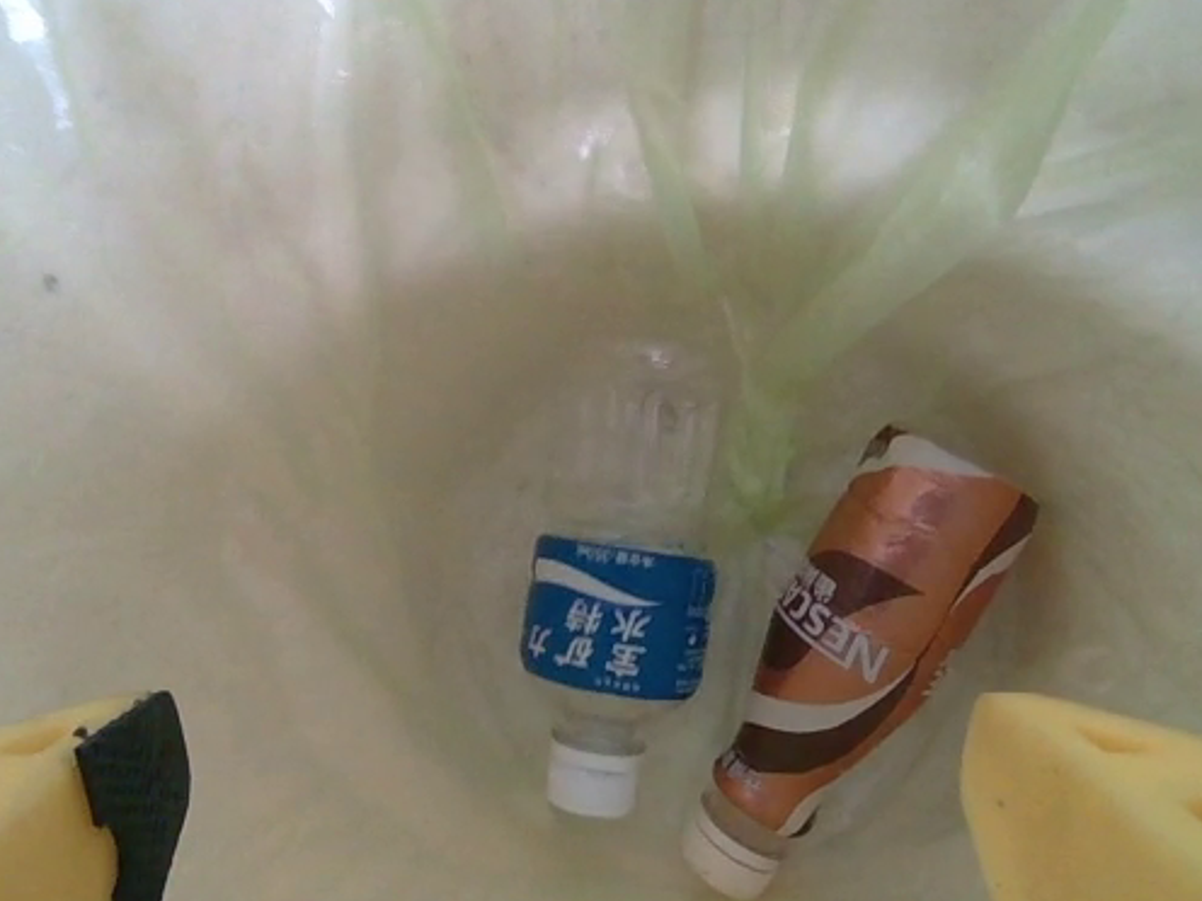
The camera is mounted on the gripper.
If the brown-labelled bottle @ <859, 638> and the blue-labelled bottle @ <621, 626> got mixed up and traded places, where would the blue-labelled bottle @ <621, 626> sit relative to the brown-labelled bottle @ <859, 638> afterward, right or left?
right
If someone looked at this image through the back of the sheet, on which side of the brown-labelled bottle @ <859, 638> would they see the blue-labelled bottle @ <621, 626>, right or left?
right
